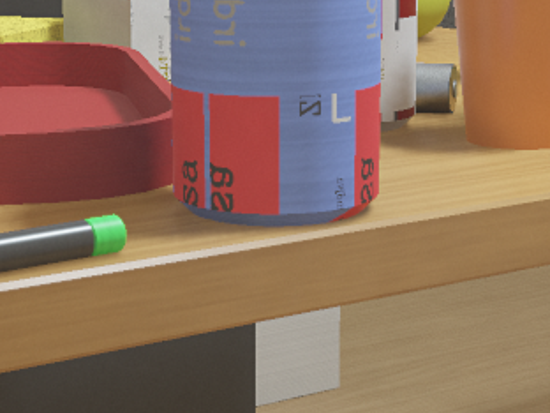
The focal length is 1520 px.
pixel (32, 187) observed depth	59.4 centimeters
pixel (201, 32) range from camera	54.5 centimeters
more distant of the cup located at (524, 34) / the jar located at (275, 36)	The cup
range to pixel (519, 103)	69.5 centimeters
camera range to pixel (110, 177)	60.4 centimeters
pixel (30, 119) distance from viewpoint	77.6 centimeters
